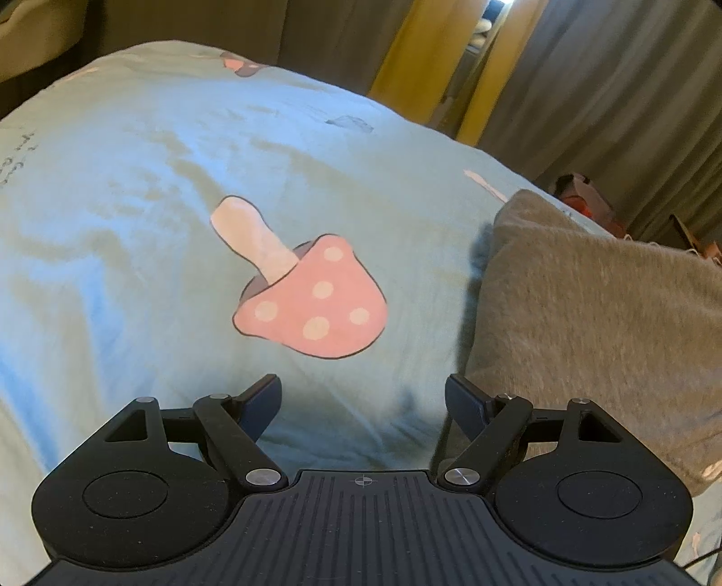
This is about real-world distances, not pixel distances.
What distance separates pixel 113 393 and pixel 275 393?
0.275 ft

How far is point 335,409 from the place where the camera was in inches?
6.46

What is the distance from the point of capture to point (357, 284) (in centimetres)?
21.3

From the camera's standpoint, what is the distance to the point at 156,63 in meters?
0.334

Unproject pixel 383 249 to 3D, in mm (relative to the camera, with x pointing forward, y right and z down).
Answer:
(248, 15, -35)

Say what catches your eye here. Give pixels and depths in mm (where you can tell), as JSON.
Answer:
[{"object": "yellow strip", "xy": [406, 59], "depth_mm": 833}, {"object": "printed pink mushroom", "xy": [316, 293], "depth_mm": 198}, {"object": "grey pants", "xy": [587, 325]}]

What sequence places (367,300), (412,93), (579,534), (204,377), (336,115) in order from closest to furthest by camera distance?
1. (579,534)
2. (204,377)
3. (367,300)
4. (336,115)
5. (412,93)

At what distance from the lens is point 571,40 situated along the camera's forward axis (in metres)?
0.680

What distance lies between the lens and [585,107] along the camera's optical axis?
858mm

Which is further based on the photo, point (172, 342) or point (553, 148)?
point (553, 148)

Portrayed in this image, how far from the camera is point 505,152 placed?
107.5cm

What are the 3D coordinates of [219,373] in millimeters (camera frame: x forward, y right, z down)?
(152, -69, 36)

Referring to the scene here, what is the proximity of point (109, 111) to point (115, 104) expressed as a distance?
1.9 cm

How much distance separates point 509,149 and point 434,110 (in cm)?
32.1

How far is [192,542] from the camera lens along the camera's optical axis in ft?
0.132

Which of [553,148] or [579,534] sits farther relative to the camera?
[553,148]

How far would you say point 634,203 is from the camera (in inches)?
43.96

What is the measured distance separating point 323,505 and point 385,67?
1.096 meters
